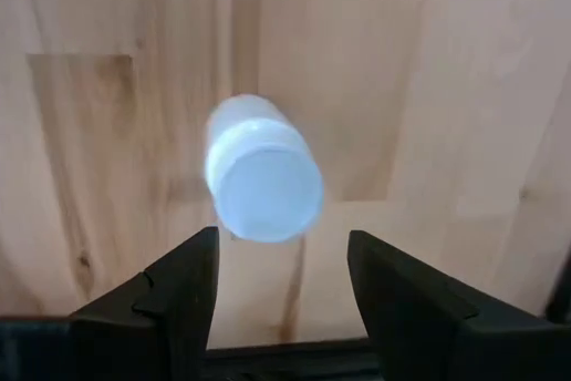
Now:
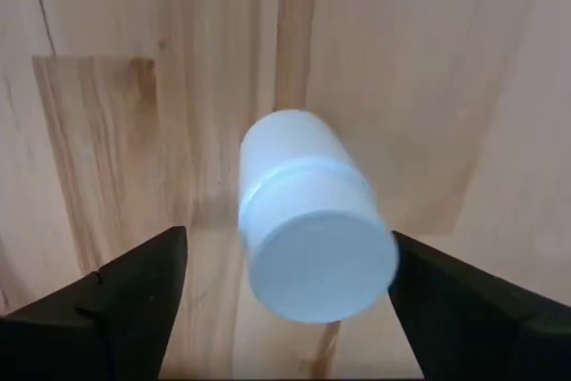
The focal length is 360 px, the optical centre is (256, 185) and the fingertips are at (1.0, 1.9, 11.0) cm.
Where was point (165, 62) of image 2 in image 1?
[142, 58]
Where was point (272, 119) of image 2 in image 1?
[231, 102]
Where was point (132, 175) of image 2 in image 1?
[115, 158]
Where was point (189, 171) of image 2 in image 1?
[163, 150]
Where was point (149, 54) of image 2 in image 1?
[128, 51]
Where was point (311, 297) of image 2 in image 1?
[266, 223]
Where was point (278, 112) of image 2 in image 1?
[235, 96]
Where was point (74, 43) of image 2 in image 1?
[63, 41]
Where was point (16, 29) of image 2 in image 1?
[13, 31]
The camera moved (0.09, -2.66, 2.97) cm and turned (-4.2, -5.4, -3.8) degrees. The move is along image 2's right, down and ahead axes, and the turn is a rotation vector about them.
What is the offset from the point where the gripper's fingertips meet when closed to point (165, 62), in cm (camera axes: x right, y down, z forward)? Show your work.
Same point in image 1: (142, 58)
Lens distortion: small
Without the rotation = (142, 58) rotated by (4.2, 5.4, 3.8) degrees = (185, 25)
Shift in y = 25 - 62 = -37 px
Pixels from centre = 25 - 185 = -160 px
Depth = (focal length * move down - pixels from centre * move ahead) / shift = (360 * (-2.66) - (-160) * 2.97) / (-37) = (-957.6 - (-475.2)) / (-37) = -482.4 / (-37) = 13.0 cm
Right of the camera = (x - centre x) * depth / focal length = (165 - 256) * 13.0 / 360 = -3.3 cm
Down from the camera = (y - centre y) * depth / focal length = (62 - 185) * 13.0 / 360 = -4.4 cm
From the fingertips = (right, down, depth) - fingertips = (-3.3, -4.4, 13.0) - (1.0, 1.9, 11.0) = (-4.3, -6.3, 2.0) cm
Is that point where the fingertips would close? no
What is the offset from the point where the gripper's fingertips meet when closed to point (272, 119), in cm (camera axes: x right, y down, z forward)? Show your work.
Same point in image 1: (231, 102)
Lens distortion: small
Without the rotation = (231, 102) rotated by (4.2, 5.4, 3.8) degrees = (271, 73)
Shift in y = 73 - 119 = -46 px
Pixels from centre = 73 - 185 = -112 px
Depth = (focal length * move down - pixels from centre * move ahead) / shift = (360 * (-2.66) - (-112) * 2.97) / (-46) = (-957.6 - (-332.64)) / (-46) = -624.96 / (-46) = 13.6 cm
Right of the camera = (x - centre x) * depth / focal length = (272 - 256) * 13.6 / 360 = 0.6 cm
Down from the camera = (y - centre y) * depth / focal length = (119 - 185) * 13.6 / 360 = -2.5 cm
From the fingertips = (right, down, depth) - fingertips = (0.6, -2.5, 13.6) - (1.0, 1.9, 11.0) = (-0.4, -4.4, 2.6) cm
Is that point where the fingertips would close? no
